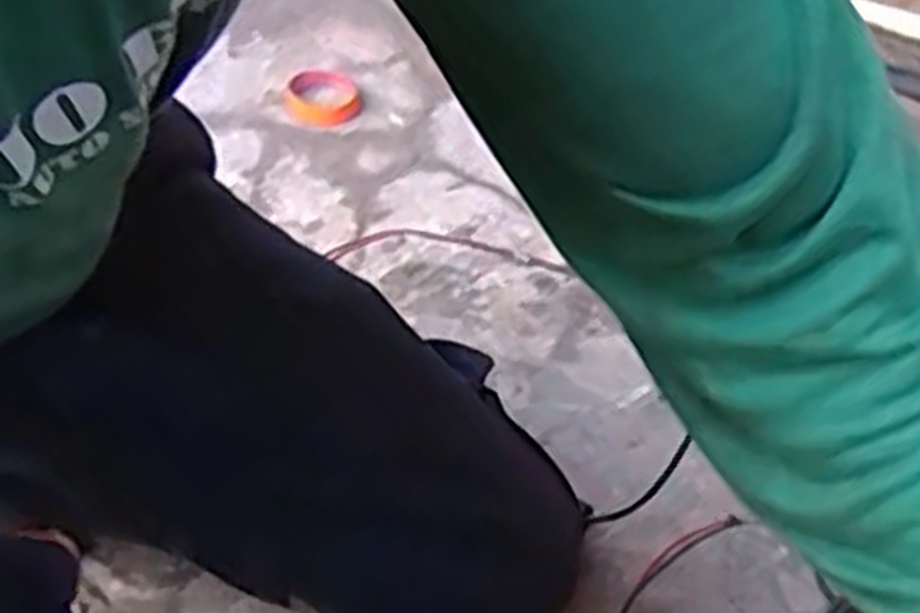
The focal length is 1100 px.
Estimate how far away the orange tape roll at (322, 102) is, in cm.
115.1
